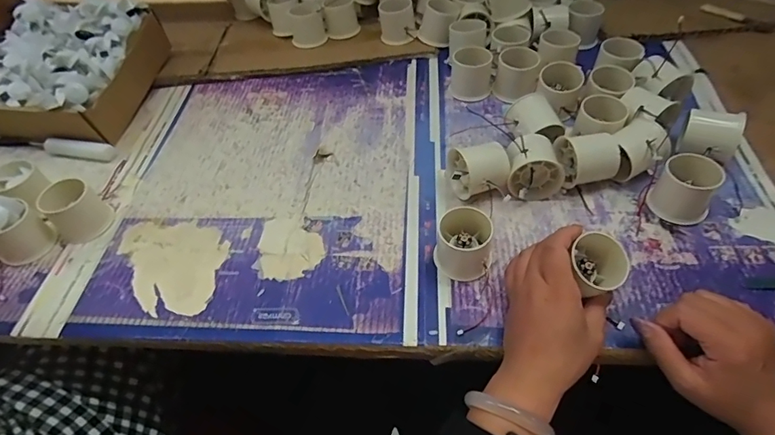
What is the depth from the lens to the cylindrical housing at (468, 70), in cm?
59.6
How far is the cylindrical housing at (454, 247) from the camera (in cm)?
43.4
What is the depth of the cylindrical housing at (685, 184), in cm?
45.5
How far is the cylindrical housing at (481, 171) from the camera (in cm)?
49.0
